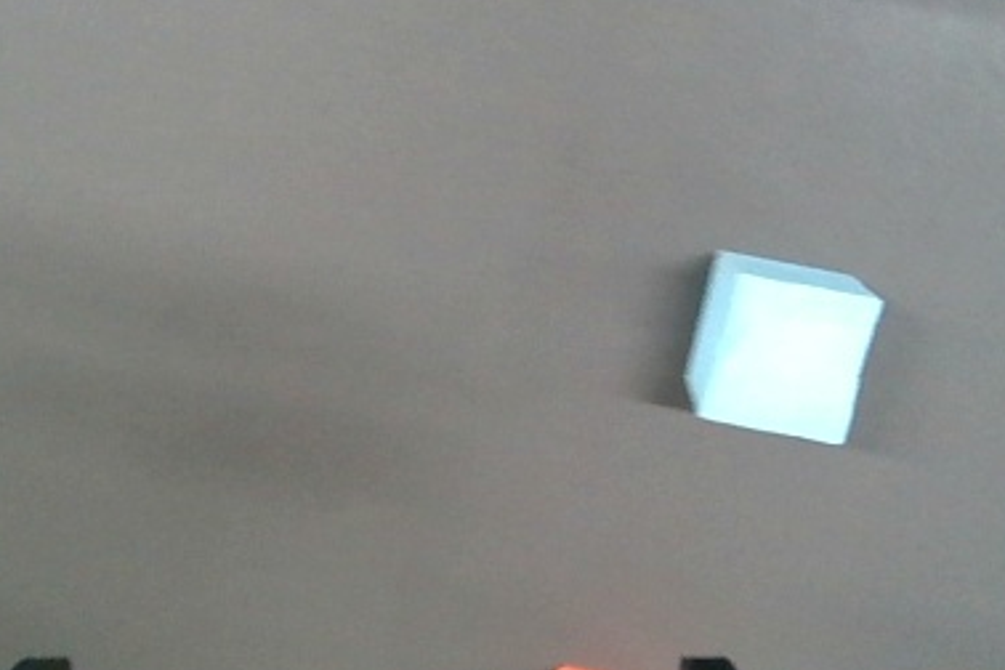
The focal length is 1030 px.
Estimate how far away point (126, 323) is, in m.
0.510
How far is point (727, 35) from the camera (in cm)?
43.8
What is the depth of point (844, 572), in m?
0.486
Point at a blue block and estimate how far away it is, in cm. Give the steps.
Location: (785, 328)
Edge pixels: (699, 328), (862, 367)
Span in the image = sqrt((862 - 699)^2 + (367 - 328)^2) = 168 px
Real span ≈ 6.6 cm
Distance = focal length * real span / span in the image = 1030 * 6.6 / 168 = 40.5 cm
